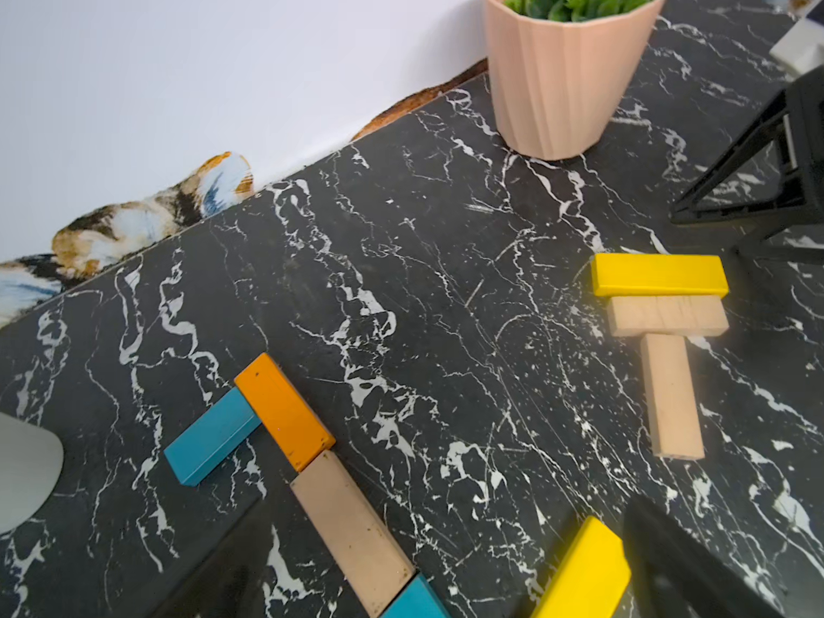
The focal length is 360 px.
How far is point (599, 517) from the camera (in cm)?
22.1
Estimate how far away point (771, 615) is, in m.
0.06
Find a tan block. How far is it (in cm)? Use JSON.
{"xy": [367, 553], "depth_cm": 21.3}
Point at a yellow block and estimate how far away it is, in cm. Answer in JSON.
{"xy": [579, 603], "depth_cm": 19.1}
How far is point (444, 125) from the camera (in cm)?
39.3
